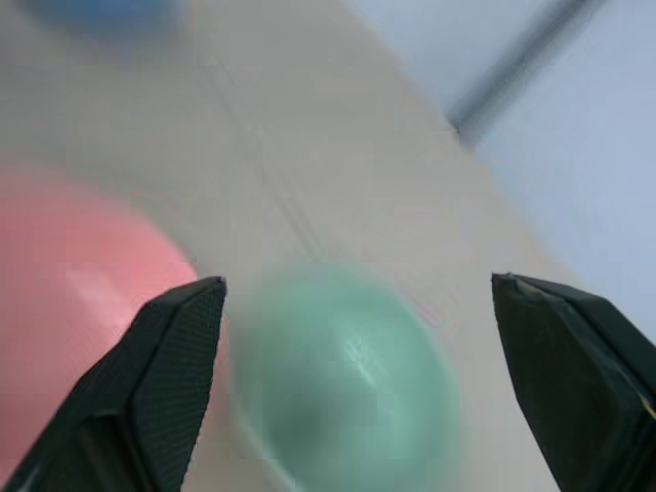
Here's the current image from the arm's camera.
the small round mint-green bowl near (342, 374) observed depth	10 inches
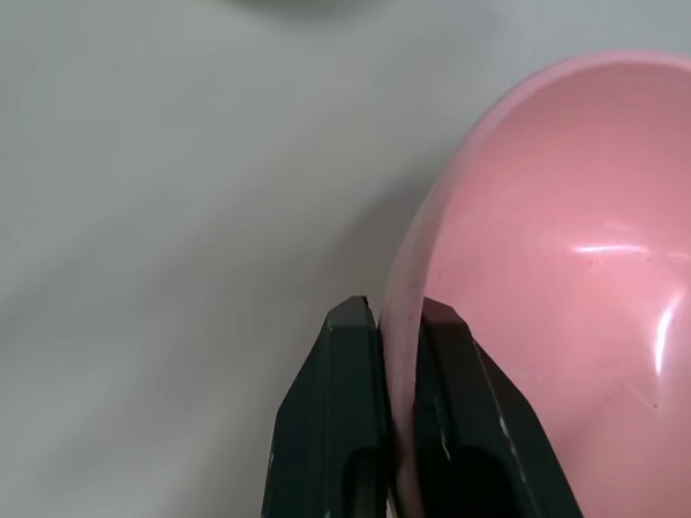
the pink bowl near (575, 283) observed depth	5 inches
